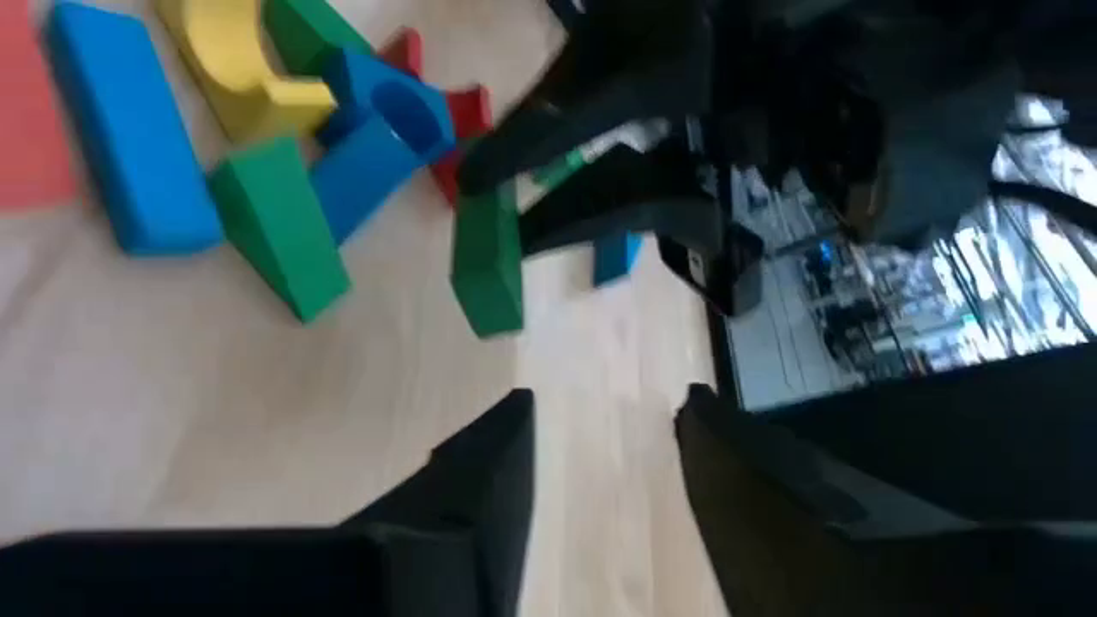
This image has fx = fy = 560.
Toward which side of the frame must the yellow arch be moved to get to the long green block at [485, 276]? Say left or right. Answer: Right.
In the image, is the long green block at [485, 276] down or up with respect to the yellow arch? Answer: Down.
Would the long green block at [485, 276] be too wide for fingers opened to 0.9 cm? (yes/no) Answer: Yes.
